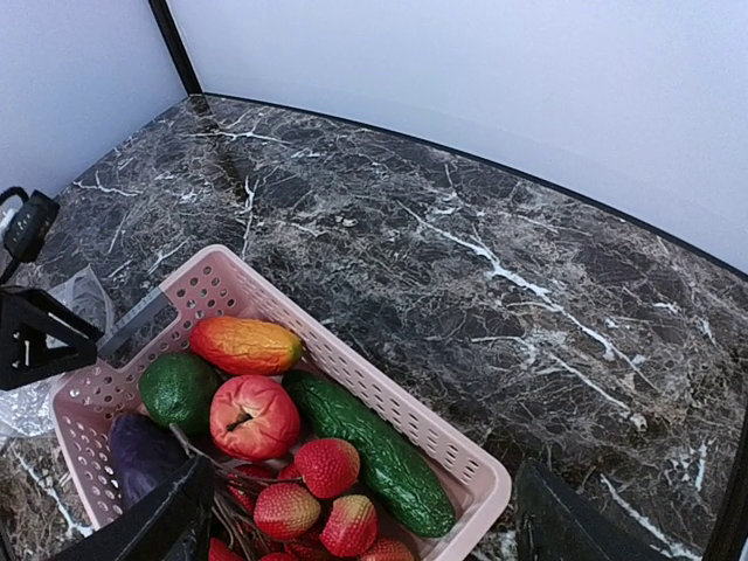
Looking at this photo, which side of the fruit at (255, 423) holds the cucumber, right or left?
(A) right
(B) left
A
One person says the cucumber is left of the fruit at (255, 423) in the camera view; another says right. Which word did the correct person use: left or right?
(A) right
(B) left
A
